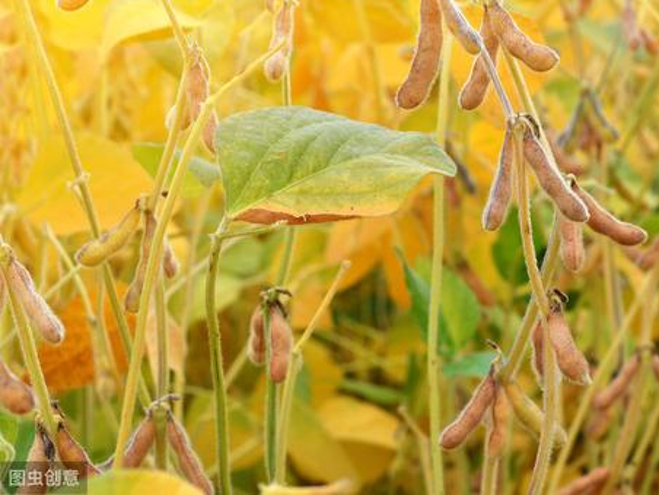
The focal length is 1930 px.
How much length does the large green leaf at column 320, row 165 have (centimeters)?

9 cm

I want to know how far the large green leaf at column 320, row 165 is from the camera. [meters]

0.73 m

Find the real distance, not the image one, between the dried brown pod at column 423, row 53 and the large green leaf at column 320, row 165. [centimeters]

6 cm

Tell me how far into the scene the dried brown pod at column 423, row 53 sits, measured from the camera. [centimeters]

72 cm

